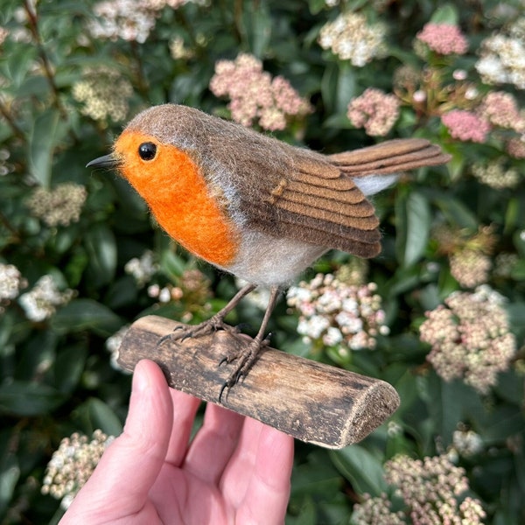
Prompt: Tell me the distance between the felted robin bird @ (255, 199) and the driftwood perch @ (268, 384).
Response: 8.6 cm

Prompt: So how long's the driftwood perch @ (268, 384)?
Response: 12.3 cm

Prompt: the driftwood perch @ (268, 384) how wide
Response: 3.2 cm

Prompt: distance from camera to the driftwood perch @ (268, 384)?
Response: 34.1 cm

